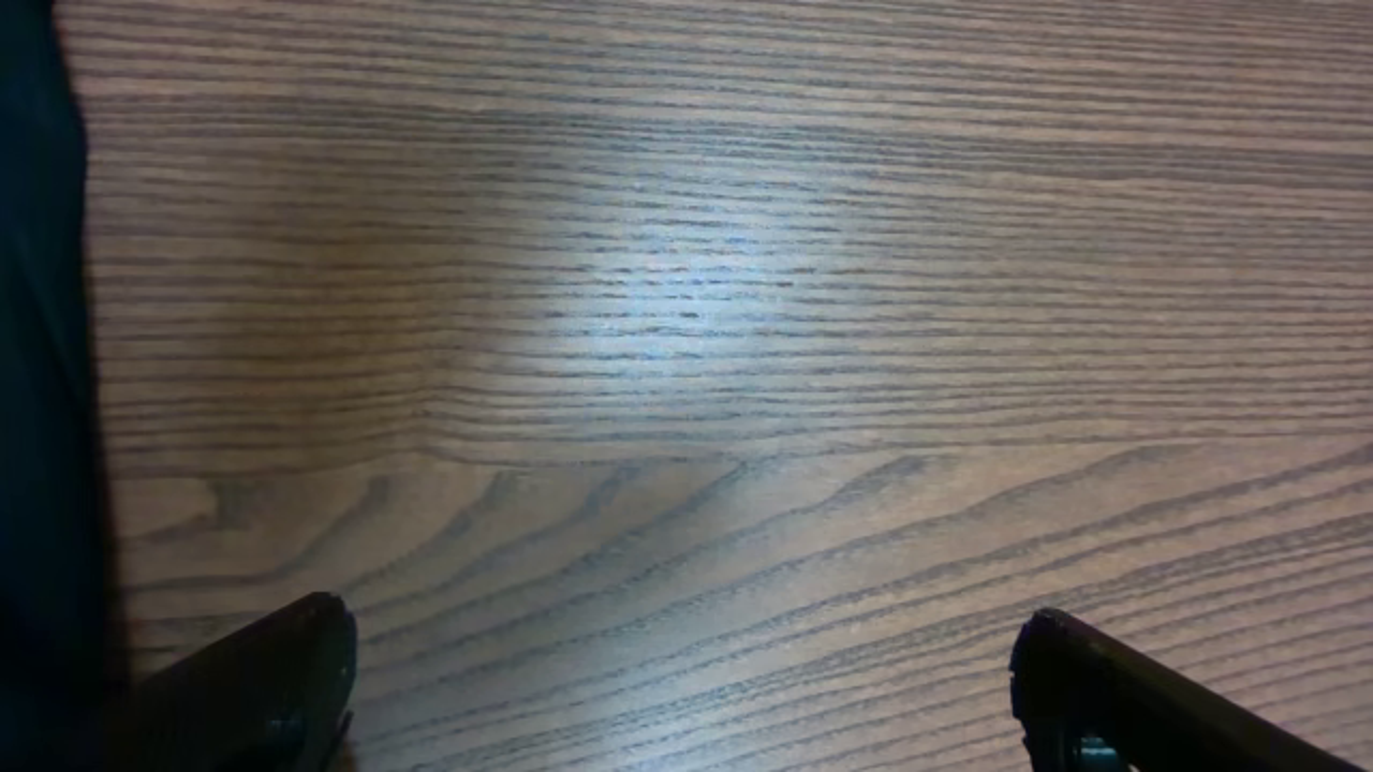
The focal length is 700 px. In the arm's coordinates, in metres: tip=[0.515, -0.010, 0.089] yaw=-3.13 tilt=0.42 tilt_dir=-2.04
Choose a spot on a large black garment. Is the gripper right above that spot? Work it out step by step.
Large black garment: pixel (50, 494)
Spot straight below the gripper: (614, 485)
Error right in the picture ~ -0.124 m
Error up in the picture ~ 0.004 m
Picture right, in the arm's axes = (cos(yaw), sin(yaw)) = (cos(-3.13), sin(-3.13)) = (-1.000, -0.012)
Picture up, in the arm's axes = (-sin(yaw), cos(yaw)) = (0.012, -1.000)
Move = error right * picture right + error up * picture up = -0.124 * (-1.000, -0.012) + 0.004 * (0.012, -1.000) = (0.124, -0.003) m
Target = tip + move = (0.515, -0.010) + (0.124, -0.003) = (0.639, -0.013) m
Length of the move = sqrt(0.124**2 + (-0.003)**2) = 0.124 m
Lined up (within 0.02 m)? 0.124 >= 0.02, so no
